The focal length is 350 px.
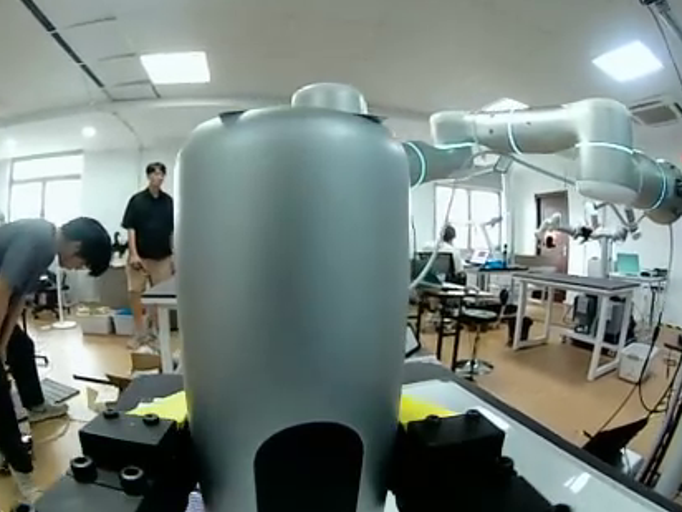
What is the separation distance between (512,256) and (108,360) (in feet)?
15.254

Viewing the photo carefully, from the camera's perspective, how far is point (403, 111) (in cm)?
401.8

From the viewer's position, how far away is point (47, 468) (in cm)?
96.8

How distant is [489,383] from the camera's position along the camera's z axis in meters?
2.404

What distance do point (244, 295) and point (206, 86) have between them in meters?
3.814

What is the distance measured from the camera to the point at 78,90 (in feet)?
8.386

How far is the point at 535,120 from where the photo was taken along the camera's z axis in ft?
1.941

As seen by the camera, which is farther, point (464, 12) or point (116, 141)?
point (116, 141)

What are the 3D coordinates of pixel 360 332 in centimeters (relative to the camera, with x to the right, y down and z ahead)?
(0.4, 1.6, 7.1)

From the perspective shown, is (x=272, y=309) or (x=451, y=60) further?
(x=451, y=60)

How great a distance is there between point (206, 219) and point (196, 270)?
1.1 centimetres

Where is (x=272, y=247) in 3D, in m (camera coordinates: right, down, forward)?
(-0.013, -0.002, 0.066)

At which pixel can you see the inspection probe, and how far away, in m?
[292, 373], 0.066 m

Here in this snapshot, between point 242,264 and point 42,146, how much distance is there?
5940mm

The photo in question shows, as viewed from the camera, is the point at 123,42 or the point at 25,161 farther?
the point at 25,161

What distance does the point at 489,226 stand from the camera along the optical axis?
182.78 inches

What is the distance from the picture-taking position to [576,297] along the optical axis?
10.931ft

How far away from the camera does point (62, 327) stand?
9.880ft
